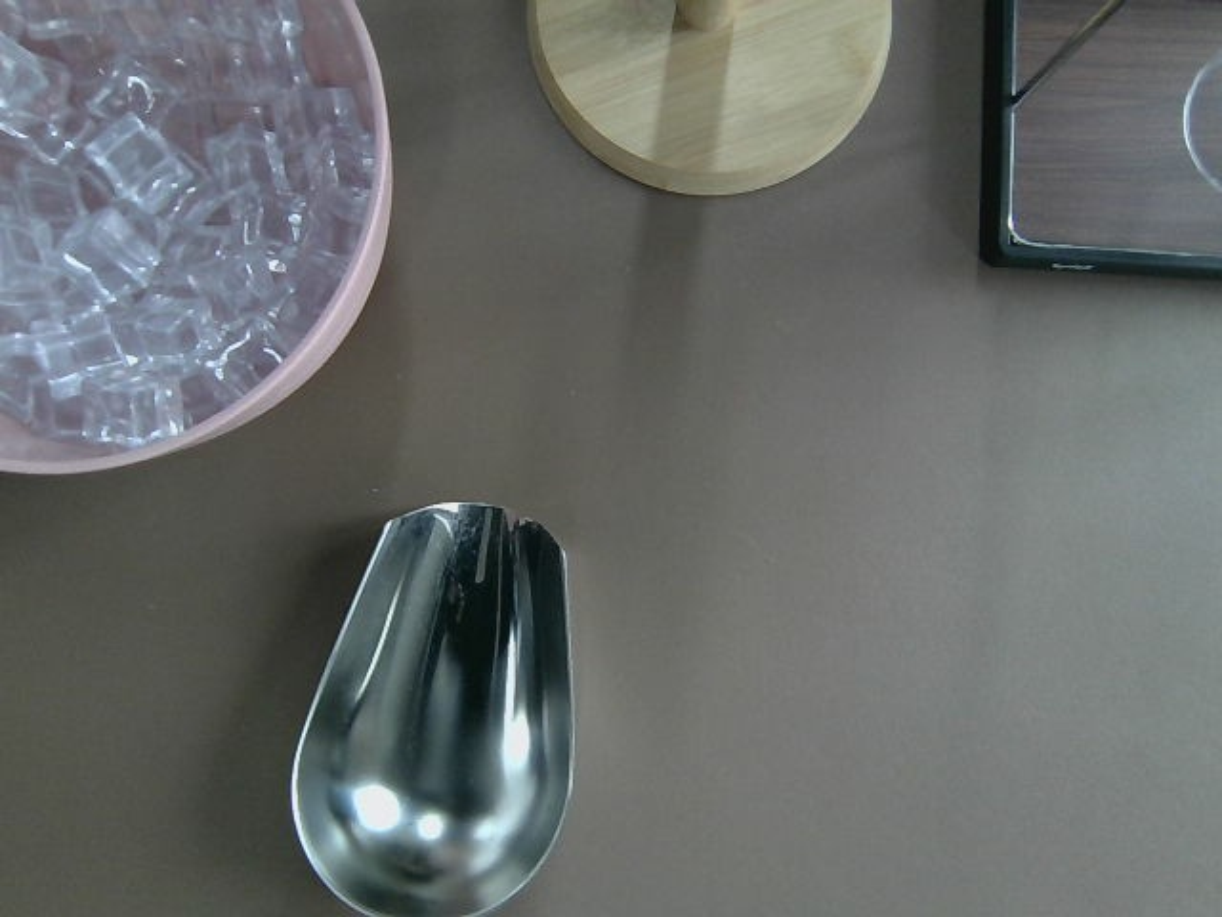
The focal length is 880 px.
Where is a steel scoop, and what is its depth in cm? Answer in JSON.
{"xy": [434, 749], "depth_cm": 32.9}
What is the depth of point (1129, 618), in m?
0.358
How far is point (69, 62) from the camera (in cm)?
31.9
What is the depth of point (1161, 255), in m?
0.360
